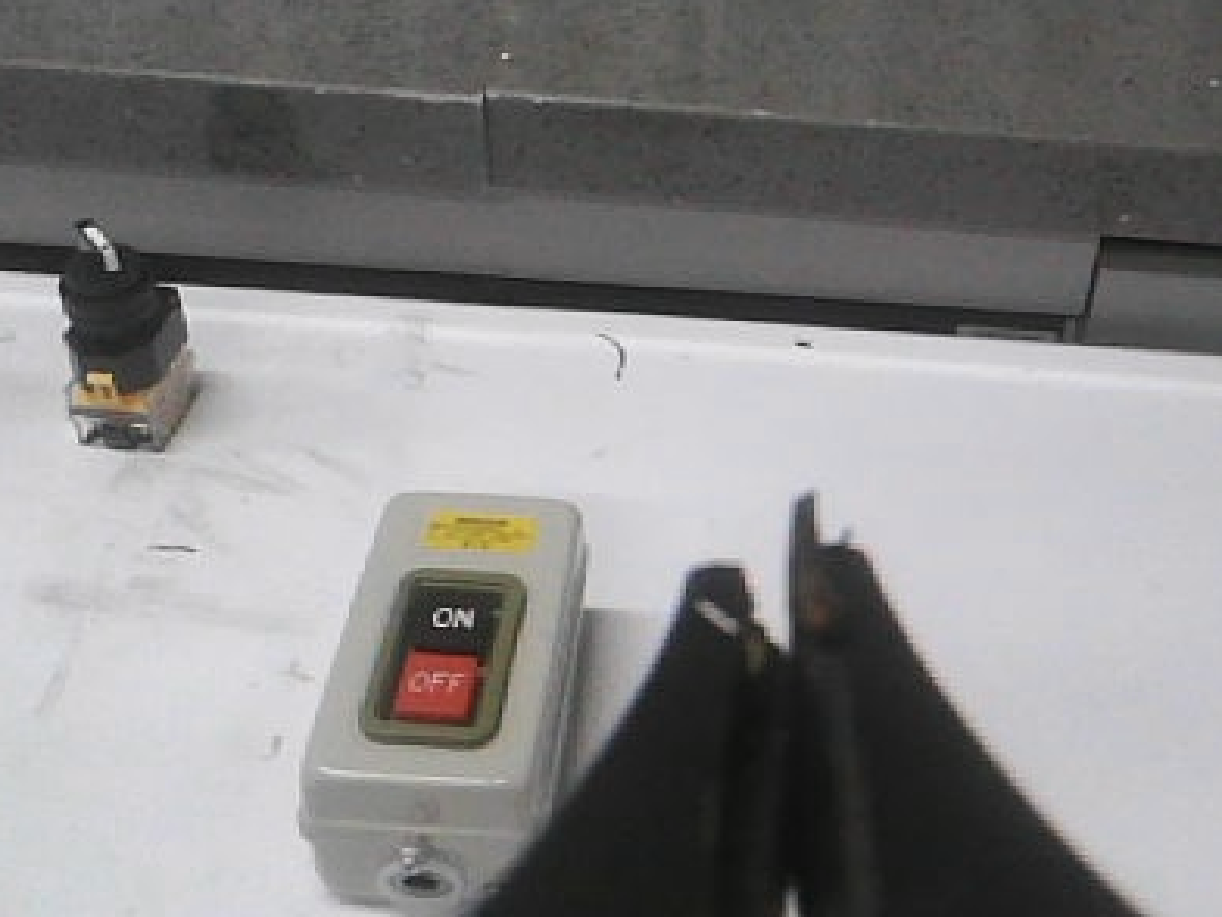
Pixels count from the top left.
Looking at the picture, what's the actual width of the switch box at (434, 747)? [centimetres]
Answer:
5.9 cm.
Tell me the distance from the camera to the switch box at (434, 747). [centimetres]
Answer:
36.3 cm.
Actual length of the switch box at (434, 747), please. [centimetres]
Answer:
10.6 cm.
